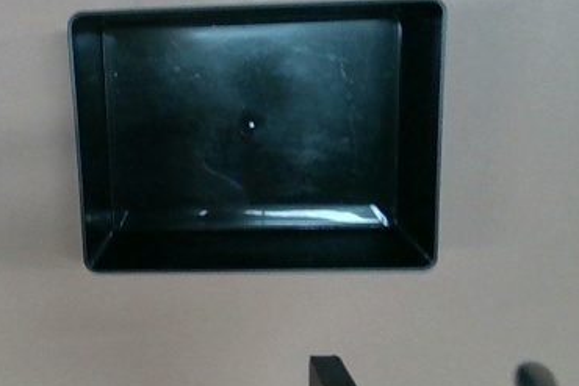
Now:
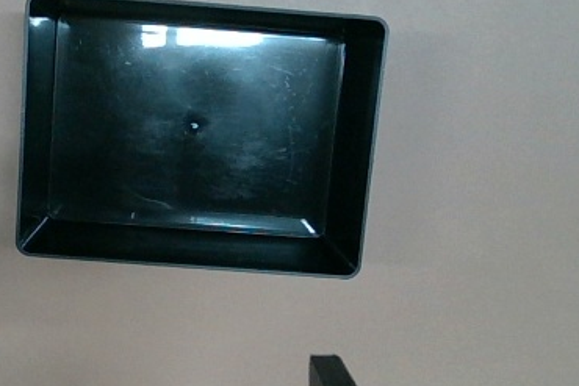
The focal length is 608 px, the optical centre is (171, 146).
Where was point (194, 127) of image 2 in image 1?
[251, 126]
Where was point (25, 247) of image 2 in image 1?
[94, 265]
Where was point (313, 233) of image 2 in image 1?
[384, 222]
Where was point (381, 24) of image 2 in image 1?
[437, 3]
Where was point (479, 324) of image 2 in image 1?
[574, 302]
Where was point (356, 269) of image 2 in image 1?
[431, 260]
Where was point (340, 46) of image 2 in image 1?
[395, 25]
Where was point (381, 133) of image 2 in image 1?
[448, 113]
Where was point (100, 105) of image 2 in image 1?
[154, 114]
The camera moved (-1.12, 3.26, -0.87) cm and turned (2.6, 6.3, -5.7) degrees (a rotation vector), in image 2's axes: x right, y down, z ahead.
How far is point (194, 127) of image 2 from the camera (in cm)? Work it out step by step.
Same point in image 1: (251, 126)
Lens distortion: small
Corrected for the turn = (251, 126) rotated by (-2.6, -6.3, 5.7) degrees = (184, 158)
Parallax in y = 158 - 127 = 31 px
Pixels from centre = 158 - 146 = 12 px
Depth = (focal length · move down - pixels from centre · move ahead) / parallax = (608 · 3.26 - 12 · (-0.87)) / 31 = (1982.08 - (-10.44)) / 31 = 1992.52 / 31 = 64.3 cm
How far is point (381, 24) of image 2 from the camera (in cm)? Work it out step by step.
Same point in image 1: (437, 3)
Lens distortion: small
Corrected for the turn = (437, 3) rotated by (-2.6, -6.3, 5.7) degrees = (370, 60)
Parallax in y = 60 - 24 = 36 px
Pixels from centre = 60 - 146 = -86 px
Depth = (focal length · move down - pixels from centre · move ahead) / parallax = (608 · 3.26 - (-86) · (-0.87)) / 36 = (1982.08 - 74.82) / 36 = 1907.26 / 36 = 53.0 cm
